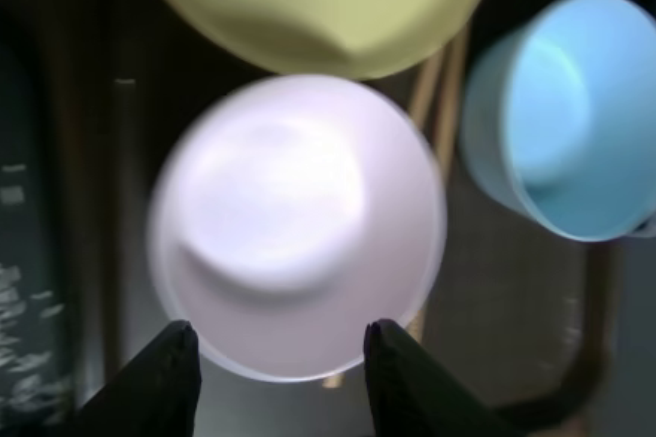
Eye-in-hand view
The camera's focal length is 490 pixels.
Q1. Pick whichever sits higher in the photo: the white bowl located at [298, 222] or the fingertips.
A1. The white bowl located at [298, 222].

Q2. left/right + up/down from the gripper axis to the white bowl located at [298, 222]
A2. Right 1.1 centimetres, down 5.1 centimetres.

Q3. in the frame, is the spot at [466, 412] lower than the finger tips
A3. Yes.

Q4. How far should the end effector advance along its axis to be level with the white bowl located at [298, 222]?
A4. Roughly 12.9 centimetres.

